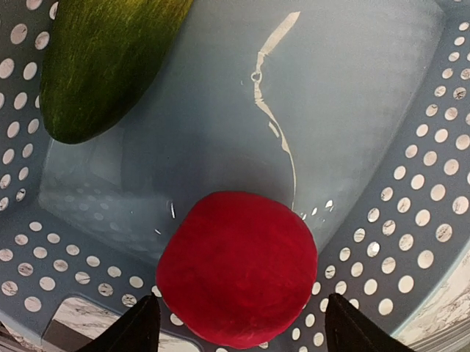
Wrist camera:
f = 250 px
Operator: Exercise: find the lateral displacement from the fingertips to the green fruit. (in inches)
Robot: 1.8 inches left.
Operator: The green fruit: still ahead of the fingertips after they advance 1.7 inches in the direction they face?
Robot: No.
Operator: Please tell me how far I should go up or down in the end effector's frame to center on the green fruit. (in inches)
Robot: 4.0 inches up.
